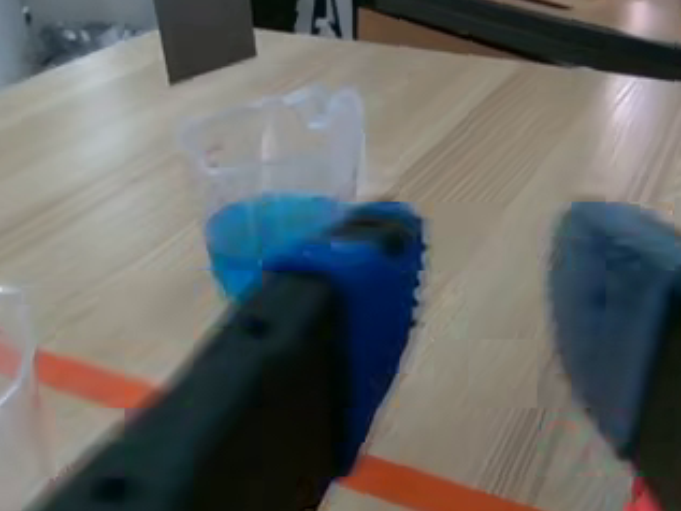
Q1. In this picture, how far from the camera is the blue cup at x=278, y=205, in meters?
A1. 0.407 m

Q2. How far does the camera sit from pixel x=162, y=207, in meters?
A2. 0.547 m

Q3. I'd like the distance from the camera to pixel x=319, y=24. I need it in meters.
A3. 2.782 m

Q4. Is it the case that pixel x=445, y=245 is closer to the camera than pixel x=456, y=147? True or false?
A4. true

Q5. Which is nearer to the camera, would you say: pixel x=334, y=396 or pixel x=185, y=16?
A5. pixel x=334, y=396

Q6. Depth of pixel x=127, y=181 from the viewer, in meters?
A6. 0.582 m

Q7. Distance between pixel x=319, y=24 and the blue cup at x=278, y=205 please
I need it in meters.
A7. 2.486 m

